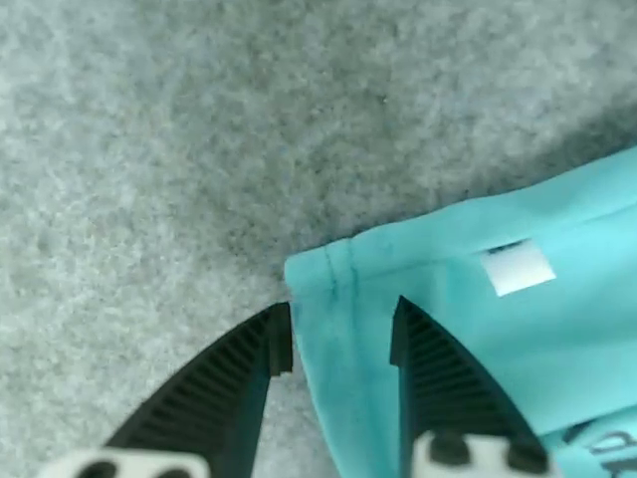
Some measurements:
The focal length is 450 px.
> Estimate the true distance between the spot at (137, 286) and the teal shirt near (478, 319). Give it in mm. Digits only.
102
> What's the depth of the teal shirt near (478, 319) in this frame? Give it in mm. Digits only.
126
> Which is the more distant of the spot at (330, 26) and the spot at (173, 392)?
spot at (330, 26)
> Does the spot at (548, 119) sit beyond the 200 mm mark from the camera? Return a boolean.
False
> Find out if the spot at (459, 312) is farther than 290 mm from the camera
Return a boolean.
False
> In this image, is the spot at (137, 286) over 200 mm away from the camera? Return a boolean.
False
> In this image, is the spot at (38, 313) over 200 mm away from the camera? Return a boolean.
False
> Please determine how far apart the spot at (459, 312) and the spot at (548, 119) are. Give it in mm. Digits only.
57
